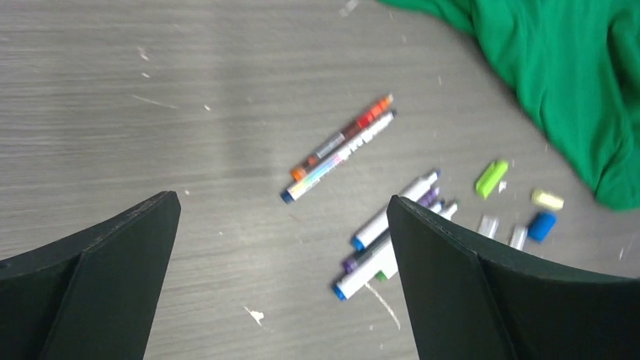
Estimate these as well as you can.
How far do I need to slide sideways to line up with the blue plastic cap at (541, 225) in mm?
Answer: right by 267 millimetres
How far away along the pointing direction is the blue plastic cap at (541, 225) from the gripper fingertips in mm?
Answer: 106 millimetres
